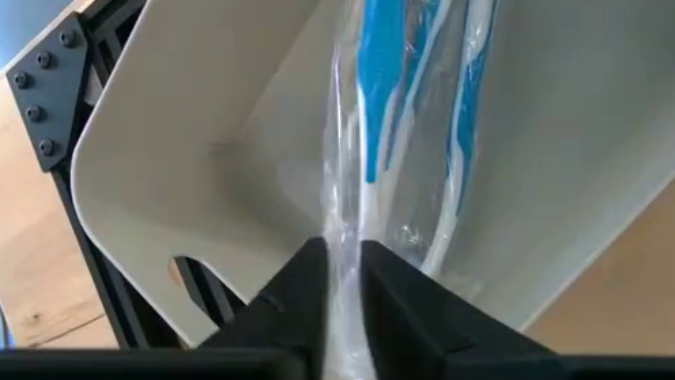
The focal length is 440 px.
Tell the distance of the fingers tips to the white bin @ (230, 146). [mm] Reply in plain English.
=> I estimate 96 millimetres.
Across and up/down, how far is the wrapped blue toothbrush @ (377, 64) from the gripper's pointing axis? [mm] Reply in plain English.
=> Move 14 millimetres right and 45 millimetres up.
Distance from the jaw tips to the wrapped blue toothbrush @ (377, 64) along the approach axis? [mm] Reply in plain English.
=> 47 millimetres ahead.
